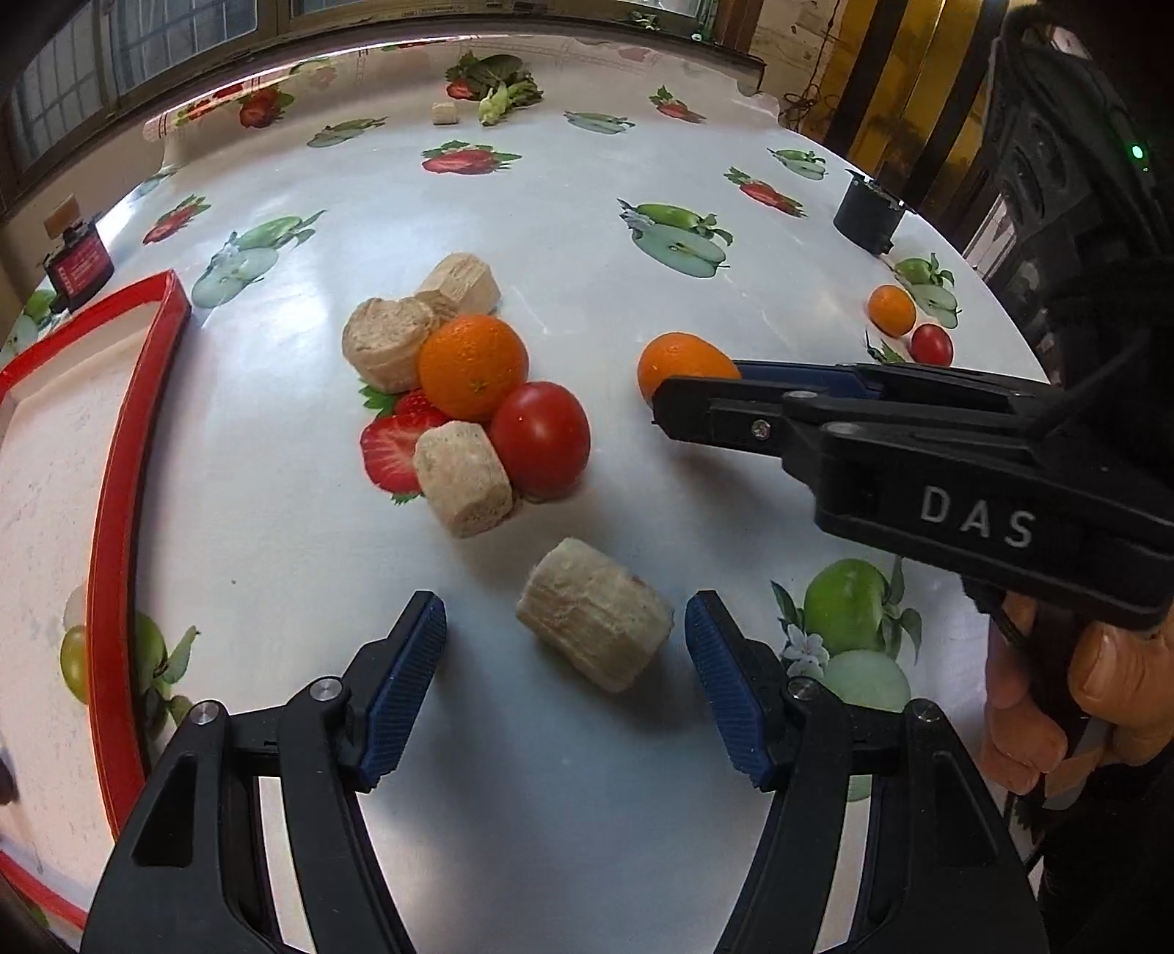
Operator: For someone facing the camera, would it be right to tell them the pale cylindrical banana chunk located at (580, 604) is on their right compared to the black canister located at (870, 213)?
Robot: yes
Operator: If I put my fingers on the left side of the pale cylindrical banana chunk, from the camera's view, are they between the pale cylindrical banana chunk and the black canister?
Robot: no
